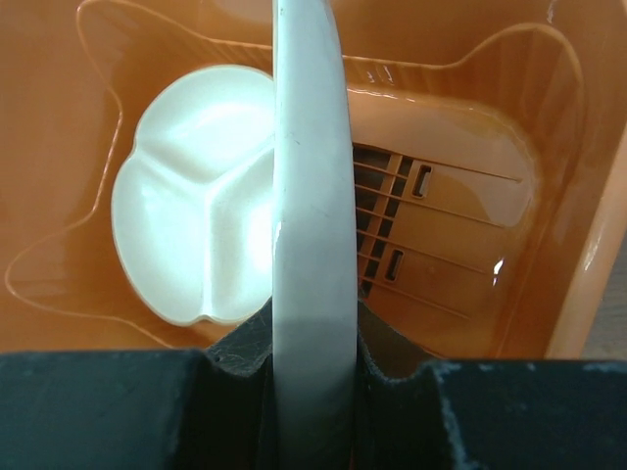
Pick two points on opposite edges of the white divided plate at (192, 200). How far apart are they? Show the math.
Actual span ≈ 20.6 cm
Edge pixels: (190, 323), (194, 72)
Span in pixels = √((194 - 190)² + (323 - 72)²) = 251 px
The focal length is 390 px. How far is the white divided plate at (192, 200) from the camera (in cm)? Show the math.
Depth = focal length × actual span / span in pixels = 390 × 20.6 / 251 = 32.0 cm
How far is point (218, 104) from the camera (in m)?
0.310
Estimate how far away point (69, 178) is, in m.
0.329
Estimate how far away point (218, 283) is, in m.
0.300
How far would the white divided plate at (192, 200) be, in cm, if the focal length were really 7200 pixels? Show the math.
Depth = focal length × actual span / span in pixels = 7200 × 20.6 / 251 = 590.9 cm
